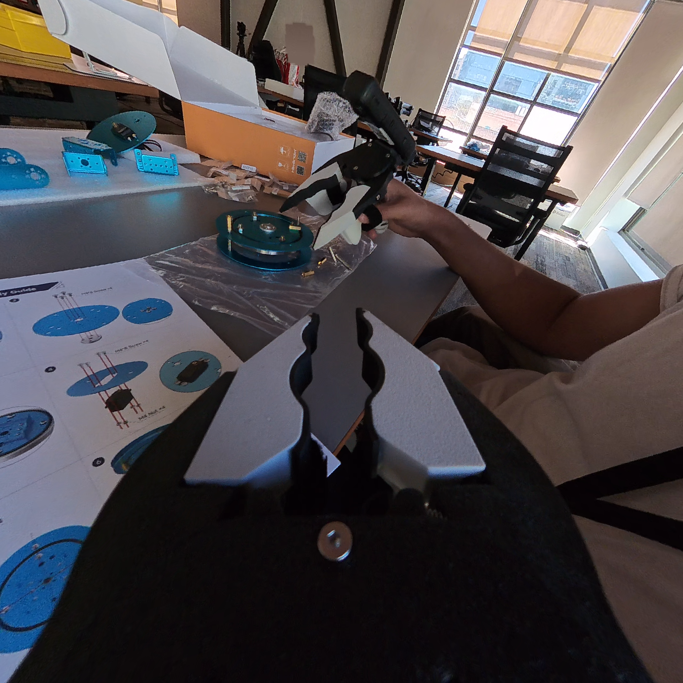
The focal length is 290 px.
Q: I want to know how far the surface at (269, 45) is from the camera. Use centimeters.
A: The camera is 351.2 centimeters from the surface at (269, 45).
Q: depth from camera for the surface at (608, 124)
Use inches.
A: The camera is 169.6 inches from the surface at (608, 124).
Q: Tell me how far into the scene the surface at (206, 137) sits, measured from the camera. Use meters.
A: Around 0.595 meters.
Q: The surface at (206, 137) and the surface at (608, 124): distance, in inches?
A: ~249.8 inches
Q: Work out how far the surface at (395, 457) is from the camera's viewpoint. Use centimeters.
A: Roughly 6.8 centimeters from the viewpoint.
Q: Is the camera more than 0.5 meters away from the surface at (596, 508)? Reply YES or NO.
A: NO.
